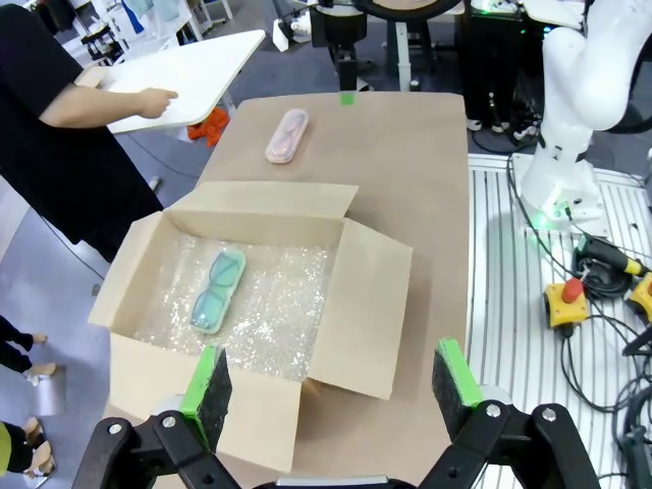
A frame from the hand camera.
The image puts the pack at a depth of 617 mm.
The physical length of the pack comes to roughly 163 mm.
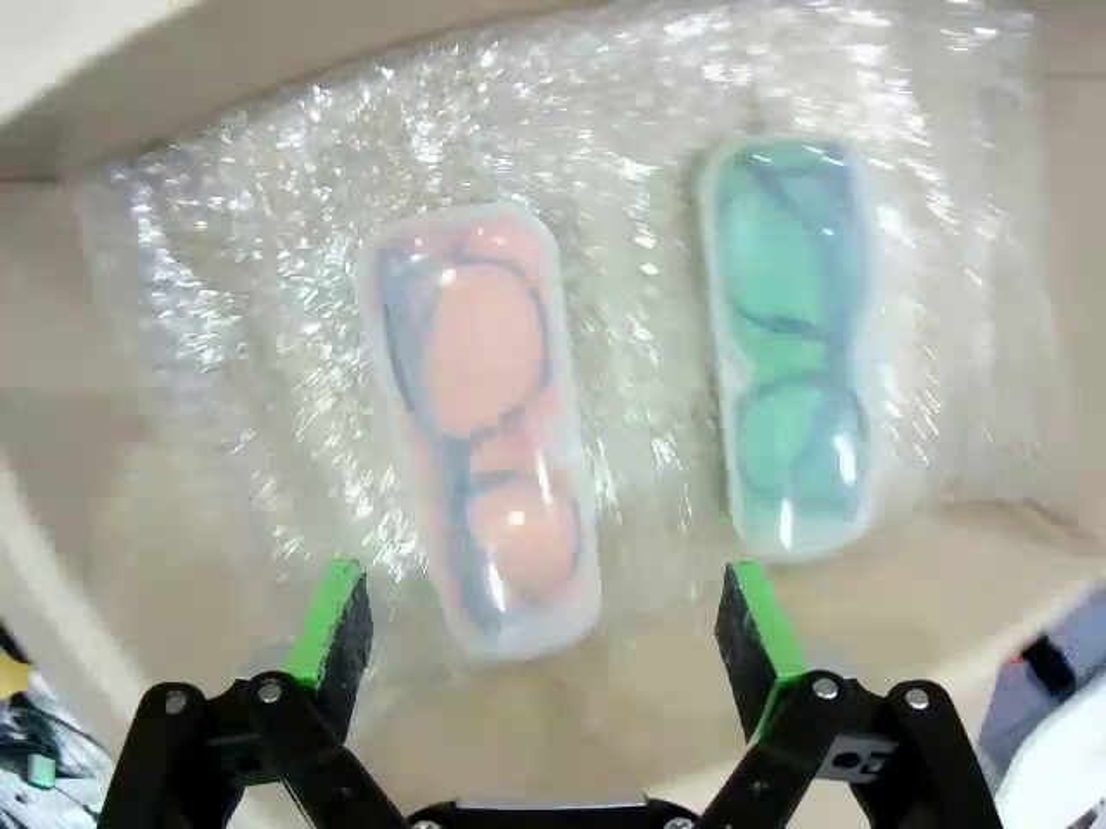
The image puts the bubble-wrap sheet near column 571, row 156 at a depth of 191 mm.
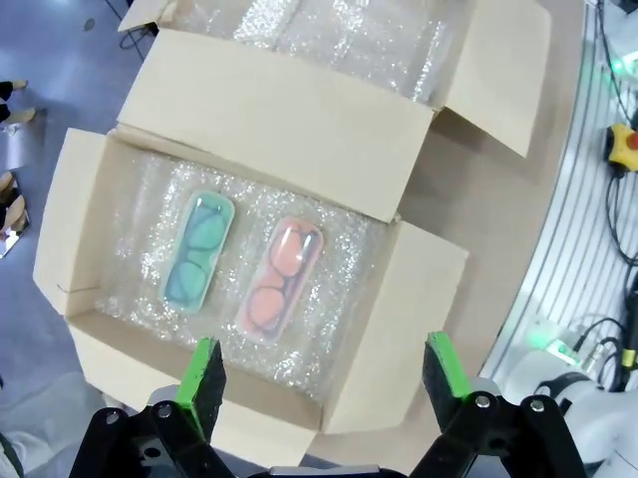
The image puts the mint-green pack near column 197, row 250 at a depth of 461 mm.
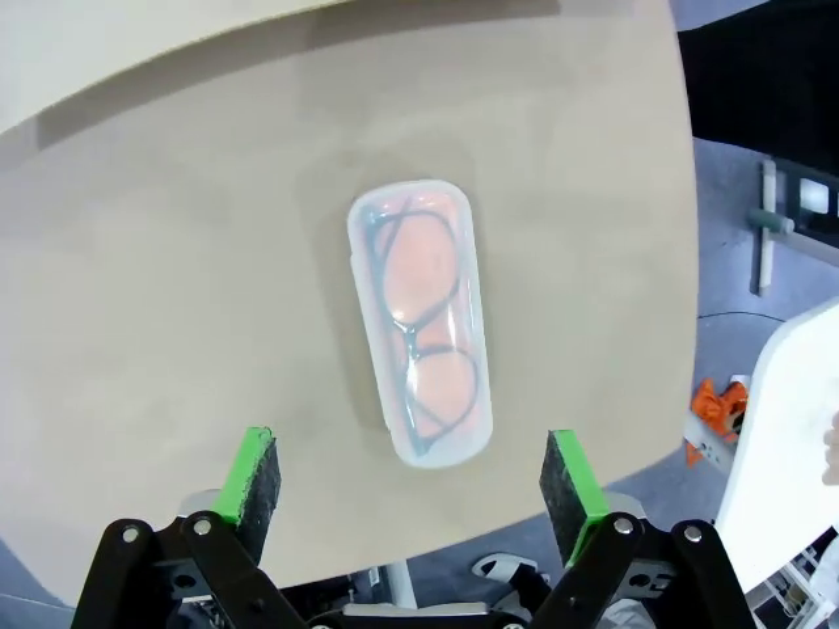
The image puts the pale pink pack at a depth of 268 mm.
